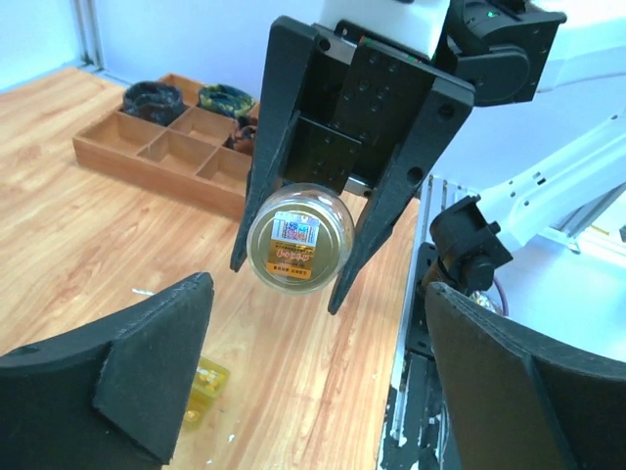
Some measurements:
Which way is the pill bottle at 300,235 from the fingertips, left or right, and how far (mm)?
7 millimeters to the left
Along the direction of approach, how far does the pill bottle at 300,235 lie ahead of the tips (mm)?
16 millimeters
